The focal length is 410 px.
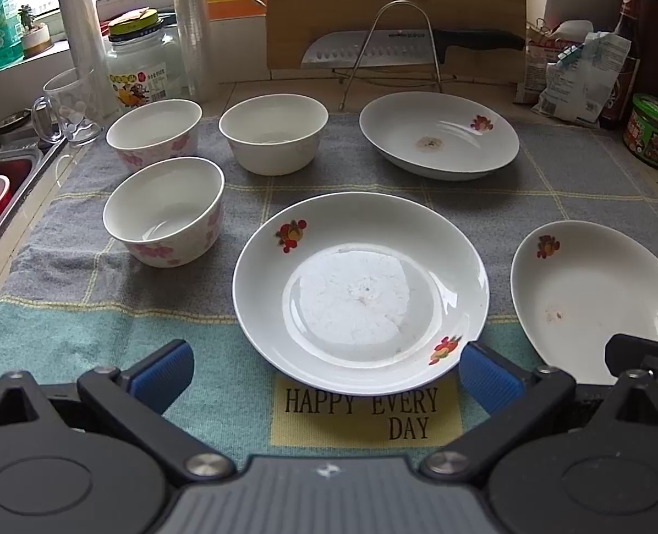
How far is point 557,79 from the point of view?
1.537 feet

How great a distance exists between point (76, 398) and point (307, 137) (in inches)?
12.53

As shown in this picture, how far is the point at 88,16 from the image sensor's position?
42.3cm

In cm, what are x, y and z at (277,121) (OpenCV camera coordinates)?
(-5.7, -15.9, 42.7)

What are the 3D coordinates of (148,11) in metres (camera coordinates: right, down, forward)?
(-0.249, -0.347, 0.441)

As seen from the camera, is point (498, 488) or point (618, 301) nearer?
point (498, 488)

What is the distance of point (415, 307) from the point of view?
291 mm

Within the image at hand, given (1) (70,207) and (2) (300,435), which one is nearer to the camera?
(2) (300,435)

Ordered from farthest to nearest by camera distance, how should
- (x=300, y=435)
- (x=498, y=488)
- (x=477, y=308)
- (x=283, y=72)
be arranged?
(x=283, y=72), (x=477, y=308), (x=300, y=435), (x=498, y=488)

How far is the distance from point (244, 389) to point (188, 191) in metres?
0.19

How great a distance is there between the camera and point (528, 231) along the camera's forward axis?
1.148 ft

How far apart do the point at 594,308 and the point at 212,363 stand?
0.979 feet

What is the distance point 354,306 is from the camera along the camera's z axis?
0.29 metres

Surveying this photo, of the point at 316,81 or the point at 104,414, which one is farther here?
the point at 316,81

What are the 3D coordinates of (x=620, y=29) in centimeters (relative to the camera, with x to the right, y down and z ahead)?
(41.9, -33.1, 39.6)

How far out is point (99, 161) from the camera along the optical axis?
1.436 feet

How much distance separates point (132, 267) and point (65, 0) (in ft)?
1.38

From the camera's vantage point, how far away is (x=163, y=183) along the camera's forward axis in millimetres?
343

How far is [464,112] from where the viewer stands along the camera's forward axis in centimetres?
46.2

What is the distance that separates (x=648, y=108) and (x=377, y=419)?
0.54 metres

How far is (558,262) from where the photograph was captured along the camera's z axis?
12.25 inches

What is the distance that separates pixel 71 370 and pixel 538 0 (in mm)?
761

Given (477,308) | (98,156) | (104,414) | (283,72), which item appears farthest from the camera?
(283,72)
